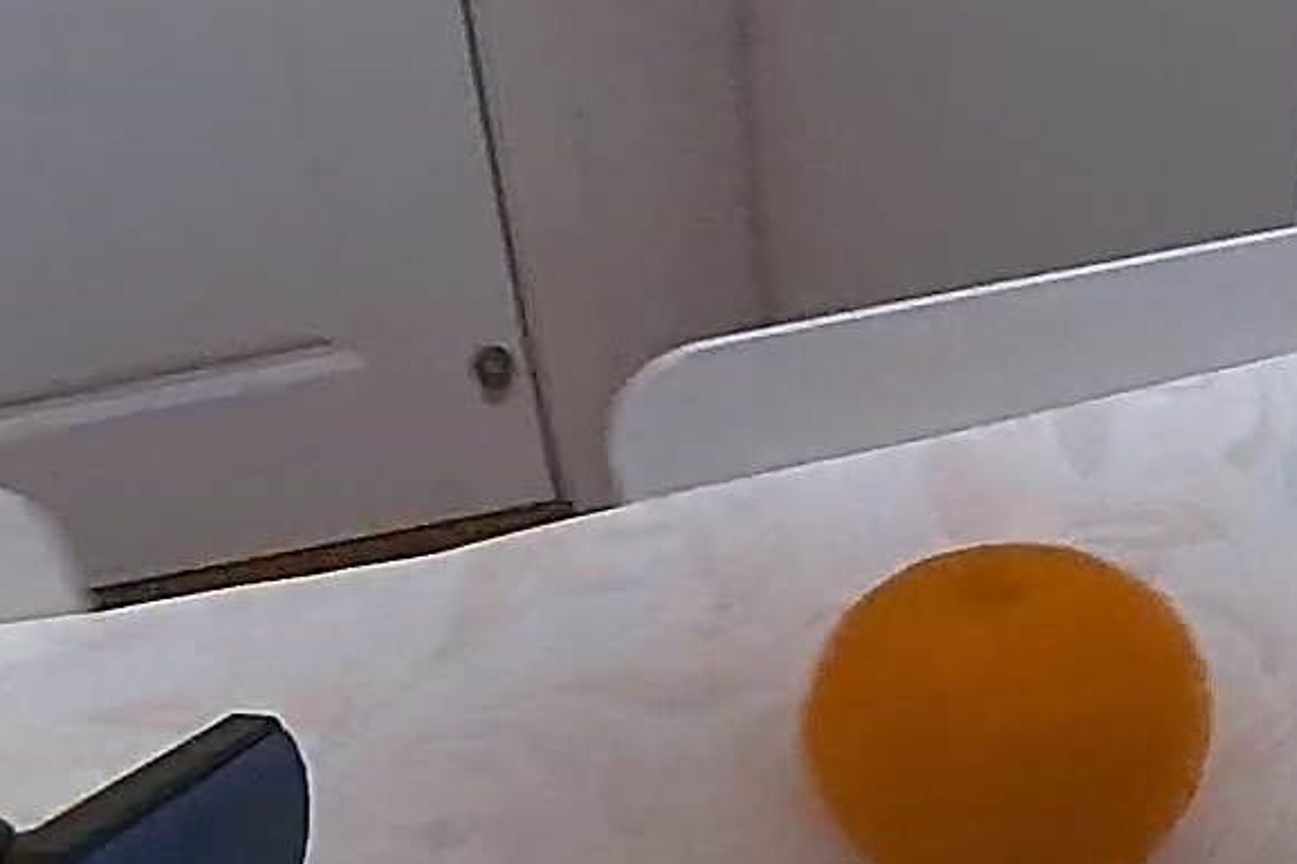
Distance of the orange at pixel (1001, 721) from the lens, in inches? 8.7 inches
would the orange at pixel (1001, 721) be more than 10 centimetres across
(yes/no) no
